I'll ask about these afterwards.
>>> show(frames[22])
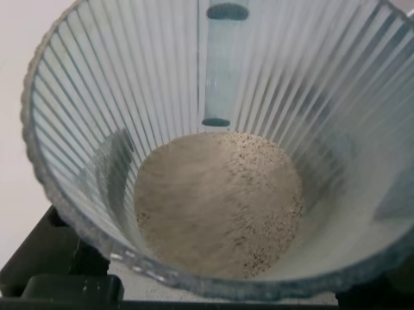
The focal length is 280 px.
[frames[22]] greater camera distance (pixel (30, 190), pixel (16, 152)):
pixel (30, 190)
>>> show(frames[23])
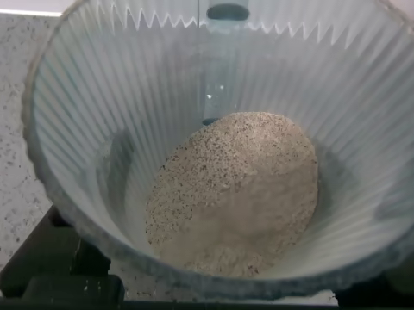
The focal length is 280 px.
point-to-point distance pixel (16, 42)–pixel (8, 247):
7 in
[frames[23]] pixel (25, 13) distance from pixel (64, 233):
11 in
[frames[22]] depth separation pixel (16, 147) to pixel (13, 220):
5 in
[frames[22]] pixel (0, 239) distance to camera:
18 in
